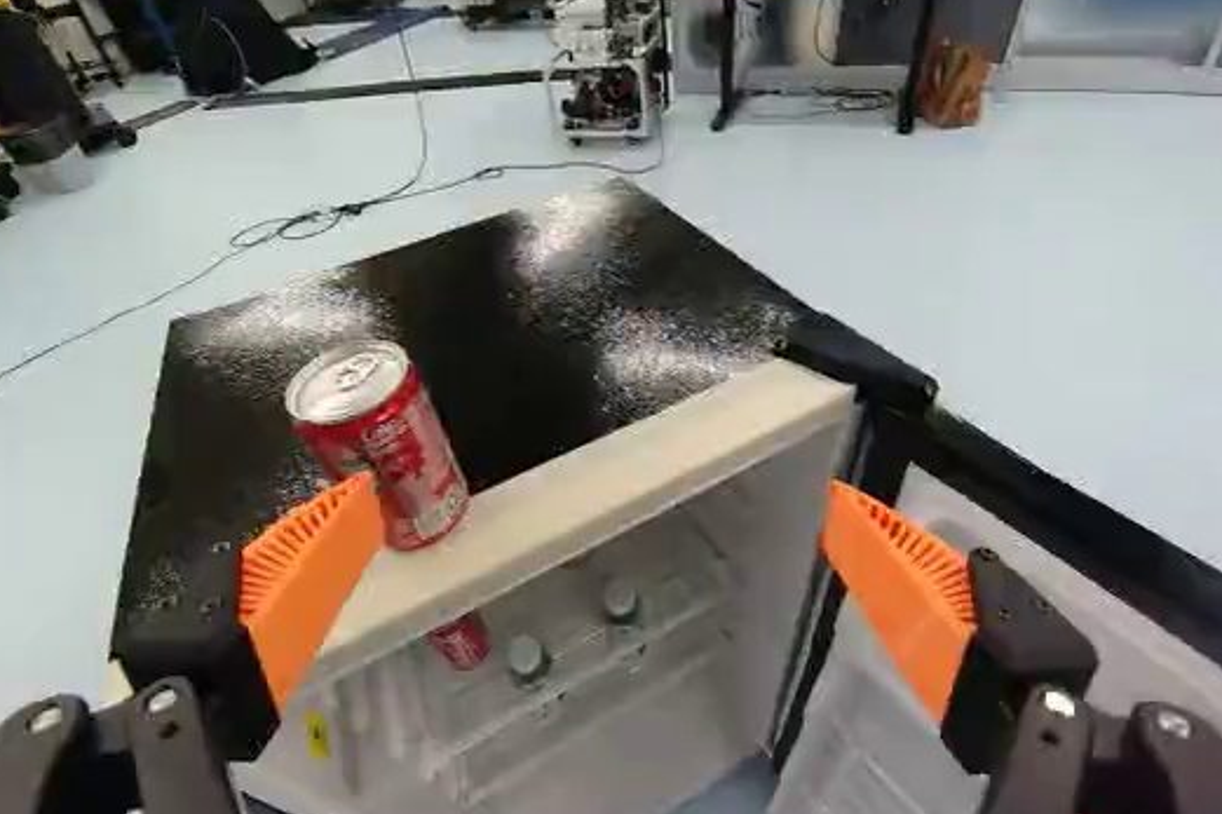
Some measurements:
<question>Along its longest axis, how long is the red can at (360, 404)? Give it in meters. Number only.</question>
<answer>0.109</answer>
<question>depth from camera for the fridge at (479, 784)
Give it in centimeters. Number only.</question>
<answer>68.7</answer>
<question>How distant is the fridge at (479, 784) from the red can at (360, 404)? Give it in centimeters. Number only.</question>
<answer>67.2</answer>
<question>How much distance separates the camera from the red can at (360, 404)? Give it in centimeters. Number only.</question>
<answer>23.8</answer>
